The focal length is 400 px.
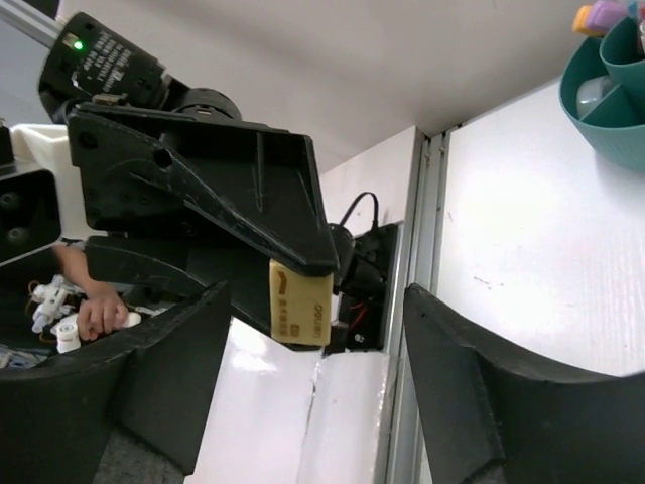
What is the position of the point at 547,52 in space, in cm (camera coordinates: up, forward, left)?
(25.0, 52.5, -29.0)

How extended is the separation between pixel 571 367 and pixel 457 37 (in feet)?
1.84

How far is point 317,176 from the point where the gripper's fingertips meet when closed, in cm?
5.2

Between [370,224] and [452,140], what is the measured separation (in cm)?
18.7

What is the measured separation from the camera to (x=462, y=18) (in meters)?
0.51

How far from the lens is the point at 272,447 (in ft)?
2.06

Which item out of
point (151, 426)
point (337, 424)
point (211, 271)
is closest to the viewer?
point (151, 426)

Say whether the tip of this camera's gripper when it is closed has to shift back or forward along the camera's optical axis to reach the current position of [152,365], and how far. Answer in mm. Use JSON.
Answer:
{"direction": "back", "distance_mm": 63}

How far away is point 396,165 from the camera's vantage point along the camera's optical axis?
690 mm

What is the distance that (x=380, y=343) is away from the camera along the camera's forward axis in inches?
21.38

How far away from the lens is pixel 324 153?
0.83 m

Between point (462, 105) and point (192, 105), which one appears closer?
point (192, 105)

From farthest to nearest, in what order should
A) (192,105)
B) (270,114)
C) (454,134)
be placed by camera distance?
(270,114) → (454,134) → (192,105)

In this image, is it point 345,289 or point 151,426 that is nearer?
point 151,426

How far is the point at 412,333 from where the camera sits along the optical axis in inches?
5.30

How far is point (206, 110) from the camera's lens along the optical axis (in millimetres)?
221

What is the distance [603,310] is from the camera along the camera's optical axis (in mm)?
361

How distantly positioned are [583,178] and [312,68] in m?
0.42

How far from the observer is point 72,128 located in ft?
0.52

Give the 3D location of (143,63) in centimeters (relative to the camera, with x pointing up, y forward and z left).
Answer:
(10.4, 23.2, 11.1)

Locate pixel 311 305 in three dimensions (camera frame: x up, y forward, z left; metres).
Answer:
(-0.024, 0.143, 0.007)

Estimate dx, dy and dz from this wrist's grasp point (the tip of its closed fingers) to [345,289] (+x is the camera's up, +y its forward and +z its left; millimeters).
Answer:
(-53, 415, -25)

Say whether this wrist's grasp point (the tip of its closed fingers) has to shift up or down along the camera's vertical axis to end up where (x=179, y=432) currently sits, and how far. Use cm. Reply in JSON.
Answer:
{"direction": "down", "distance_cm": 3.1}

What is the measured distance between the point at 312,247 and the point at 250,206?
3.1 cm

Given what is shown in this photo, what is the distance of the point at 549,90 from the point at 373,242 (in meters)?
0.32

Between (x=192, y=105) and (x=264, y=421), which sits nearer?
(x=192, y=105)

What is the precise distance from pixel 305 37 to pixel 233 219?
0.52m
